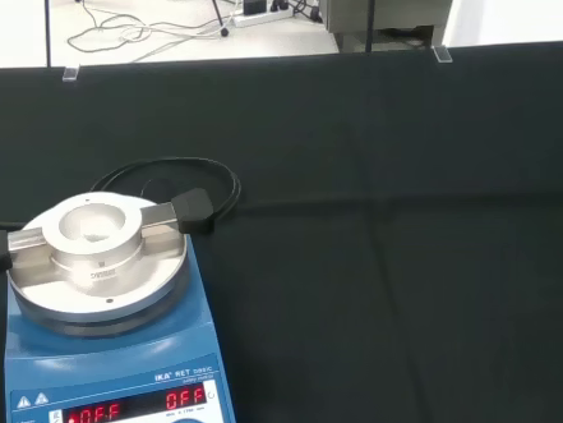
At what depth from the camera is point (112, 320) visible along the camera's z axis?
22.69 inches

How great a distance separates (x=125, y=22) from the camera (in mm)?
2869

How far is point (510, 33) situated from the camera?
7.102ft

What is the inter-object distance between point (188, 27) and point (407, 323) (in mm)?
2334

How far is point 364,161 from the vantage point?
0.874 metres

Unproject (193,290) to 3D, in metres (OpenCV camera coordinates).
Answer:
(-0.071, 0.064, 0.626)

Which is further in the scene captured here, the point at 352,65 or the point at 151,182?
the point at 352,65

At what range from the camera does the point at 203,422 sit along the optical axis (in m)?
0.546

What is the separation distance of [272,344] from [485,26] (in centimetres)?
182.0

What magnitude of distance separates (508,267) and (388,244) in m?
0.111

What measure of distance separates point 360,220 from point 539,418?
0.874 ft

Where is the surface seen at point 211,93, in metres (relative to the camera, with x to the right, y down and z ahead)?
(-0.089, -0.149, 0.990)

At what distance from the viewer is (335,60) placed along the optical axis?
106.3 cm

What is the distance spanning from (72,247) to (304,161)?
0.354 meters

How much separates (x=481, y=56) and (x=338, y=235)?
43.3 centimetres

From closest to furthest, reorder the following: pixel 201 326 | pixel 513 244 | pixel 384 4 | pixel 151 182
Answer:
pixel 201 326, pixel 513 244, pixel 151 182, pixel 384 4

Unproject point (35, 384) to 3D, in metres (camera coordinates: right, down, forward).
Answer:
(-0.178, 0.125, 0.555)

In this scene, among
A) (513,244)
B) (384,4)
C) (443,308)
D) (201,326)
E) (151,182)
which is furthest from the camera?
(384,4)

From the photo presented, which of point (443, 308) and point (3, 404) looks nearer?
point (3, 404)

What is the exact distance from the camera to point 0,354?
0.644 metres

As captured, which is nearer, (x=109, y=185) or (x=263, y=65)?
(x=109, y=185)

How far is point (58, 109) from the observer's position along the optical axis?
0.957m

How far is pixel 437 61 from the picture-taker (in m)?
1.059
